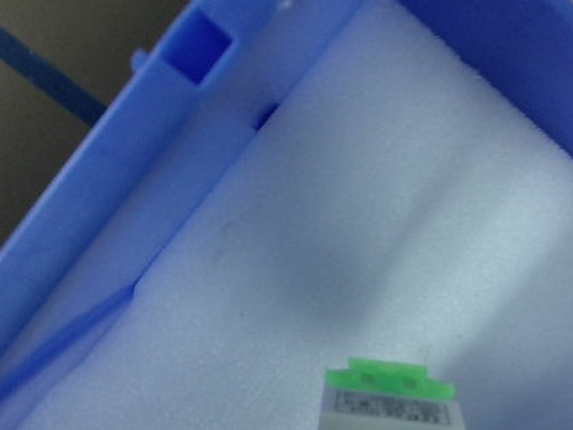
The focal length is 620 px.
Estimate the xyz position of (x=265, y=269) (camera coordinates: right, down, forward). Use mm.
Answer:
(-8, 22, 251)

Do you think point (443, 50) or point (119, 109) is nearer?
point (119, 109)

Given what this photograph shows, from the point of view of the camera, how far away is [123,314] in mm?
253

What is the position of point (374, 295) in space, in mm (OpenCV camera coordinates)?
(36, 33, 251)

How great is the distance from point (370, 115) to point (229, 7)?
13.5 cm

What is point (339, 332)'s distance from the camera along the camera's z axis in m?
0.252

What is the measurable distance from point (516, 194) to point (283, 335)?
0.111 m

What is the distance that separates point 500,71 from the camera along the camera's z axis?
0.230 metres

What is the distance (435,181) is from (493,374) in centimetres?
8.5

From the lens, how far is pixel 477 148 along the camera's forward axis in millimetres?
245

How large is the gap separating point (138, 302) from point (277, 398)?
6.9 cm

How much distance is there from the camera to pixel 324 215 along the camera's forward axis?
249 mm

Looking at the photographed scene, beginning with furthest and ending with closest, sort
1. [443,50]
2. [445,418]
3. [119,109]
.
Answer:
1. [443,50]
2. [445,418]
3. [119,109]

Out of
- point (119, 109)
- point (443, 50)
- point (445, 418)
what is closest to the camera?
point (119, 109)

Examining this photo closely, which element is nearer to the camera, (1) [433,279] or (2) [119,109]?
(2) [119,109]

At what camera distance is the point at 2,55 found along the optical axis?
0.251m

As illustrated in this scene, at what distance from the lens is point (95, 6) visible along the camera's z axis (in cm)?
25.1

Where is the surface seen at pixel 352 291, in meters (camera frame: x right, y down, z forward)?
(0.027, 0.031, 0.251)

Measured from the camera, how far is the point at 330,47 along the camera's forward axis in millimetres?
244

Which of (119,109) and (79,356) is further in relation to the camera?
(79,356)

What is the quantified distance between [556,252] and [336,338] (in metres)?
0.098

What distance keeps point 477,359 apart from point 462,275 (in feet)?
0.121

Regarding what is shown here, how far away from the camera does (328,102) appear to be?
9.66 inches
